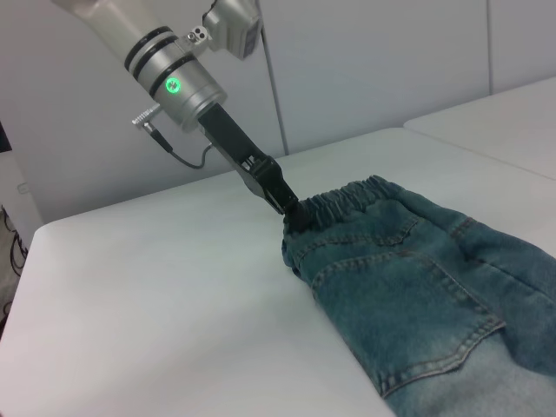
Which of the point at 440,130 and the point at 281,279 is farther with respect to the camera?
the point at 440,130

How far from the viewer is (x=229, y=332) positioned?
0.454 meters

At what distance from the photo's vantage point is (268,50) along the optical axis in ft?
2.578

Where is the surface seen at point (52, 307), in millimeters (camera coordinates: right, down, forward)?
(-239, 102, 549)

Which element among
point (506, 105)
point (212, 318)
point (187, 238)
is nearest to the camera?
point (212, 318)

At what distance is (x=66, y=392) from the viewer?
426 mm

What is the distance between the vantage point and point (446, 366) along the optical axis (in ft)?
1.182

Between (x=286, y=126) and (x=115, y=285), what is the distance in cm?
39.3

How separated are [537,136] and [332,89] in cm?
30.7

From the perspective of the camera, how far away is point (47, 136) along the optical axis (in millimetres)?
757

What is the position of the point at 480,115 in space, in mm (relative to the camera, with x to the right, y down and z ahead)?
(310, -148, 834)

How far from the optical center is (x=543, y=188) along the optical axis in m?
0.571

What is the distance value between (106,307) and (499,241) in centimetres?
38.0

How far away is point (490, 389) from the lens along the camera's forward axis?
341mm

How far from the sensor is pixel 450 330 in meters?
0.389

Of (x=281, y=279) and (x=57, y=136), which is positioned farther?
(x=57, y=136)

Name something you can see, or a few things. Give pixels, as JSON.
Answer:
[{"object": "waist", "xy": [348, 198]}]

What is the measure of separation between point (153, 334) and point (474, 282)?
11.08 inches
